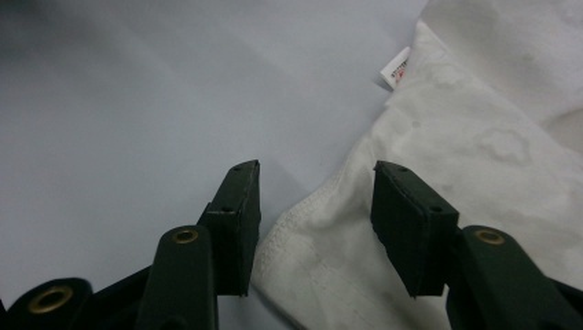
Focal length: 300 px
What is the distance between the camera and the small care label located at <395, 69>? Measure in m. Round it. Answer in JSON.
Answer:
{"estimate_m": 0.14}
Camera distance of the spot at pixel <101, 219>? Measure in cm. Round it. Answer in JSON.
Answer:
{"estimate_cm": 11}
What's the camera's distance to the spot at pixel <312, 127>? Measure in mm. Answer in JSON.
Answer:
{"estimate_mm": 126}
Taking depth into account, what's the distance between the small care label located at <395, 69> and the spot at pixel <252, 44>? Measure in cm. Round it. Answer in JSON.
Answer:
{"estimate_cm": 7}
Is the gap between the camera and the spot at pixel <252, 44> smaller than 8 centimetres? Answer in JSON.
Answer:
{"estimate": false}
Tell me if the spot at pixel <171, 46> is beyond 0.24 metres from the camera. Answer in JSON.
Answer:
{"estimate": false}
